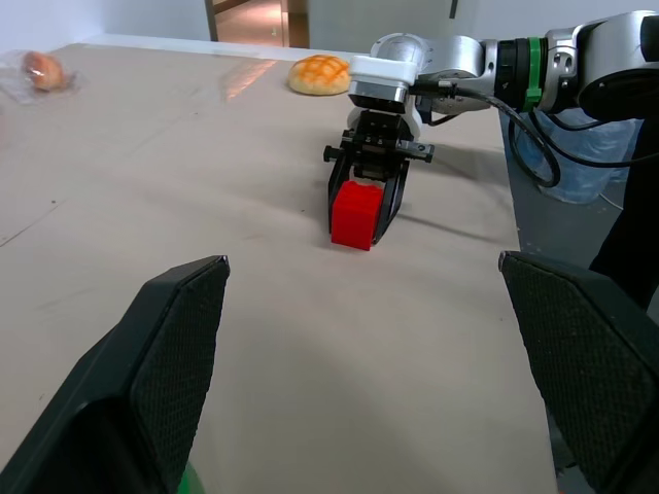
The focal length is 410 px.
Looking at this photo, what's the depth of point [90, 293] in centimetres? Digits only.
28
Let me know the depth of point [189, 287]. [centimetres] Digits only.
8
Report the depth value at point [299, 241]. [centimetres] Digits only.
32
